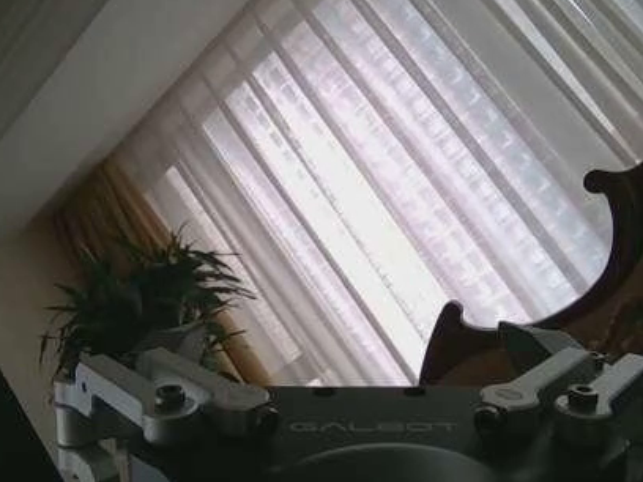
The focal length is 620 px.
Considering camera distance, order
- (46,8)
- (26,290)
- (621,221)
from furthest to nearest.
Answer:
(26,290) → (46,8) → (621,221)

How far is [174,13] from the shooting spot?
2.103 metres

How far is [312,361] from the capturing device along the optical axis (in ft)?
8.976

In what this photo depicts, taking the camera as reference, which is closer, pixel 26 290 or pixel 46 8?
pixel 46 8

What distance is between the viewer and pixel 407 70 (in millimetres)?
2313

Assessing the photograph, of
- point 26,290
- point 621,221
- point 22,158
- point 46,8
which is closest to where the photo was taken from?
point 621,221

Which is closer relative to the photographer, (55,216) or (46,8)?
(46,8)

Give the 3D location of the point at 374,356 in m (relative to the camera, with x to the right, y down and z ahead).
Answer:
(0.219, 0.476, 2.594)

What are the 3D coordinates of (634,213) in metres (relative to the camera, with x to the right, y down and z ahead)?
(0.795, -0.071, 1.555)

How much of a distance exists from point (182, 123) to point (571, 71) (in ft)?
5.534

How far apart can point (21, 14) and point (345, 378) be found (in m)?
1.832

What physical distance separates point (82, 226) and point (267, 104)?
1.147 meters

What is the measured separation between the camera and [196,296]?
2218 millimetres

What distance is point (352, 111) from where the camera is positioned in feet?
8.027

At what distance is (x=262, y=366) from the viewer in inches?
110.93

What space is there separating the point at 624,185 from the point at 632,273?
0.224 metres

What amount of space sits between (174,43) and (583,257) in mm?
1694

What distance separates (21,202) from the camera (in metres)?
2.632

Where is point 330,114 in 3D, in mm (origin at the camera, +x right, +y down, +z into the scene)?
(36, -520, 2490)

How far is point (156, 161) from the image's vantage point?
293.0 cm

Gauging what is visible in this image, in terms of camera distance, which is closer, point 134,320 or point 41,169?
point 134,320

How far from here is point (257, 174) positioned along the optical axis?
106.31 inches

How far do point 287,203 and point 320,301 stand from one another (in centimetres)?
44.1
